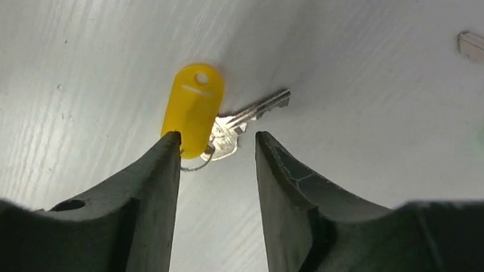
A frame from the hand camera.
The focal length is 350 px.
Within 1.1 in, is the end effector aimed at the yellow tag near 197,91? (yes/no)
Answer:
Yes
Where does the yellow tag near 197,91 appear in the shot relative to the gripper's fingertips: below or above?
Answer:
The yellow tag near 197,91 appears above the gripper's fingertips in the shot.
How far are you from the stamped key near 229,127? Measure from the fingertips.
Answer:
1.3 cm from the fingertips.
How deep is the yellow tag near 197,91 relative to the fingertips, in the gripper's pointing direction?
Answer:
Approximately 1.5 cm.
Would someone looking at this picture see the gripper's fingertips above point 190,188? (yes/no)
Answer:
Yes.
